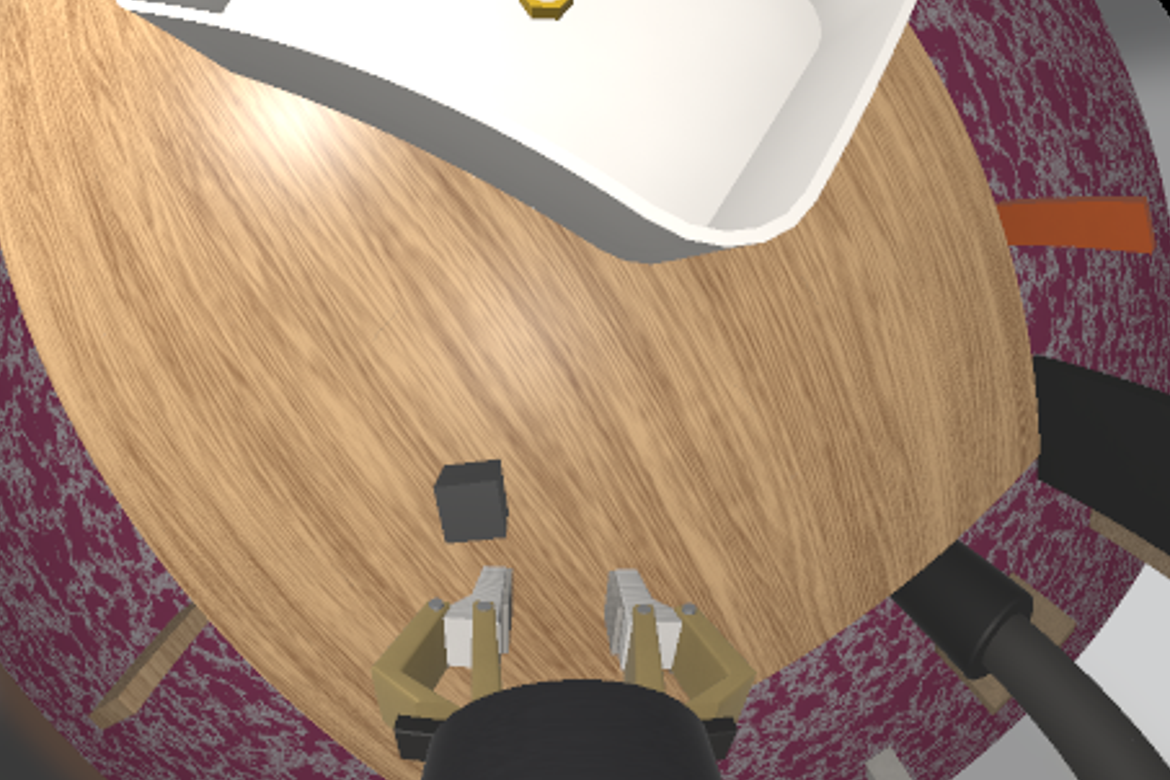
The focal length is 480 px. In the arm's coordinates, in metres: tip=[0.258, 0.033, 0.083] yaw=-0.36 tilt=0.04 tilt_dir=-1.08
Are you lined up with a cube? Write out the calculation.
Cube: at (471, 502)
Going straight down, the gripper lands at: (554, 539)
Gap right in the image ≈ -0.034 m
Gap up in the image ≈ 0.029 m
Image right, in the arm's axes = (cos(yaw), sin(yaw)) = (cos(-0.36), sin(-0.36)) = (0.936, -0.352)
Image up, in the arm's axes = (-sin(yaw), cos(yaw)) = (0.352, 0.936)
Move = gap right × image right + gap up × image up = -0.034 × (0.936, -0.352) + 0.029 × (0.352, 0.936) = (-0.022, 0.039) m
Target = tip + move = (0.258, 0.033) + (-0.022, 0.039) = (0.236, 0.072) m
Length of the move = √((-0.022)² + 0.039²) = 0.045 m
Lined up (within 0.02 m)? 0.045 ≥ 0.02, so no
